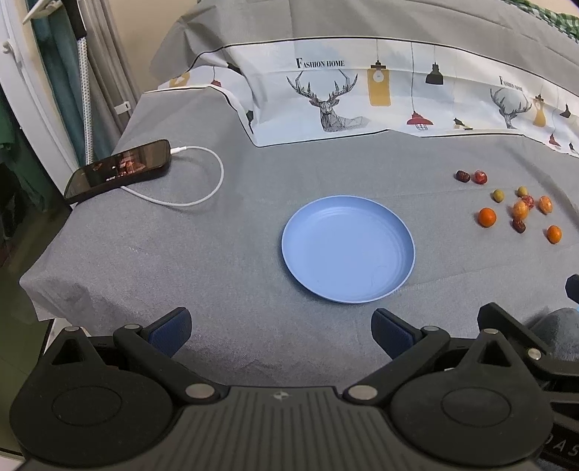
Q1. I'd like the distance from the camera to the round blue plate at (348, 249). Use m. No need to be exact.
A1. 0.41 meters

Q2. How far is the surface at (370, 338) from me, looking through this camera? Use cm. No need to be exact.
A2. 33 centimeters

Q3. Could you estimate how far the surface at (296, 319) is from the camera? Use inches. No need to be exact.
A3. 14 inches

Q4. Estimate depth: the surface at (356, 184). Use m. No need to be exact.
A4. 0.51 meters

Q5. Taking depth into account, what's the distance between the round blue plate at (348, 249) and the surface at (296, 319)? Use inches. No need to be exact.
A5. 5 inches

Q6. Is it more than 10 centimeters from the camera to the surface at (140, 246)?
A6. yes

